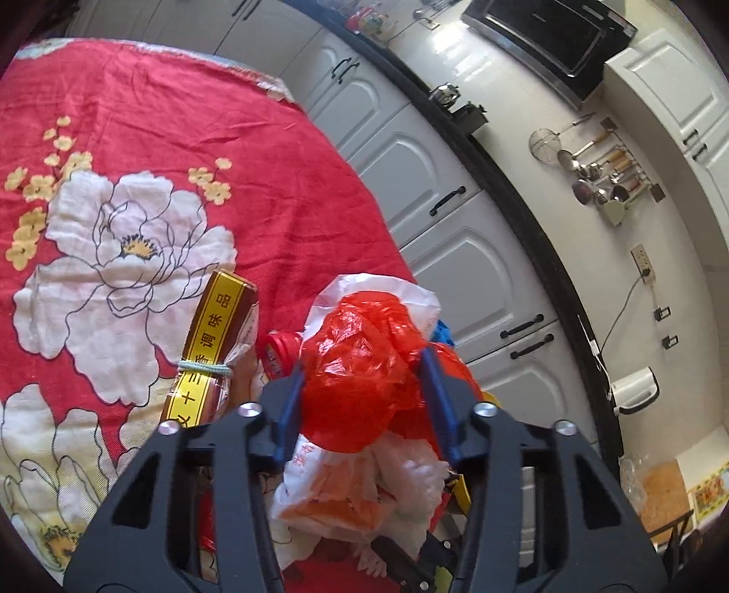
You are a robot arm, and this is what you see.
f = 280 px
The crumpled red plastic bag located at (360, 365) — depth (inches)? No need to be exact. Approximately 4 in
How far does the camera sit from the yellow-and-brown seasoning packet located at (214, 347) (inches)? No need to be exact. Approximately 5 in
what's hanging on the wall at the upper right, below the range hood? it's a set of kitchen utensils, like ladles and a strainer.
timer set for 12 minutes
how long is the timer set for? 12 minutes
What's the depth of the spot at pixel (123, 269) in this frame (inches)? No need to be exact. Approximately 5 in
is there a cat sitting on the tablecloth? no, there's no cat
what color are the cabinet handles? black
